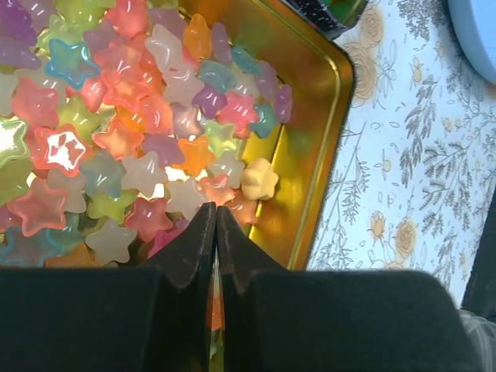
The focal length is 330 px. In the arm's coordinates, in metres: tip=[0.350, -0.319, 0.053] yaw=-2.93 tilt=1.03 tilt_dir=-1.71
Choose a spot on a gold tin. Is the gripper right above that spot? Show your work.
Gold tin: at (262, 24)
Spot straight below the gripper: (197, 210)
Error right in the image ≈ 0.020 m
Error up in the image ≈ 0.088 m
Image right, in the arm's axes = (cos(yaw), sin(yaw)) = (cos(-2.93), sin(-2.93)) = (-0.978, -0.210)
Image up, in the arm's axes = (-sin(yaw), cos(yaw)) = (0.210, -0.978)
Move = error right × image right + error up × image up = 0.020 × (-0.978, -0.210) + 0.088 × (0.210, -0.978) = (-0.001, -0.090) m
Goal = tip + move = (0.350, -0.319) + (-0.001, -0.090) = (0.349, -0.409) m
Length of the move = √((-0.001)² + (-0.090)²) = 0.090 m
Lined up (within 0.02 m)? 0.090 ≥ 0.02, so no
